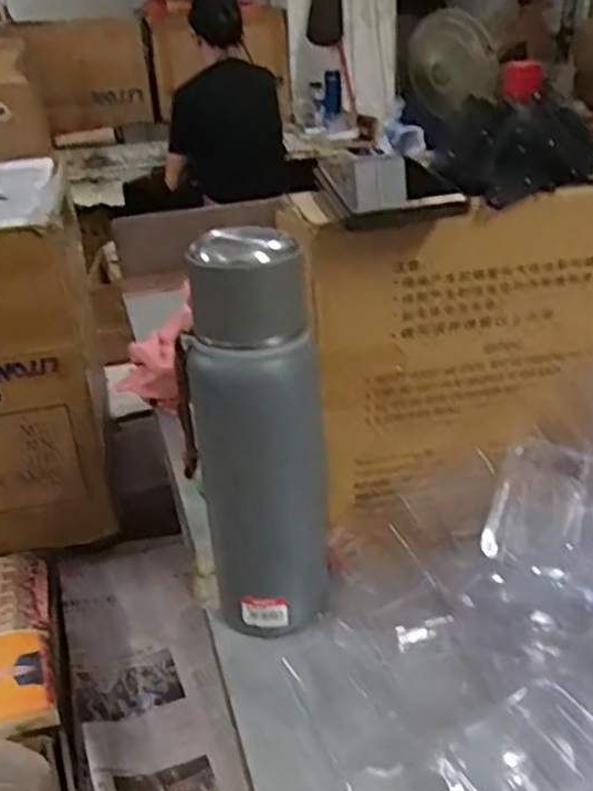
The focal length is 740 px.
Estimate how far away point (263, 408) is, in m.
0.451
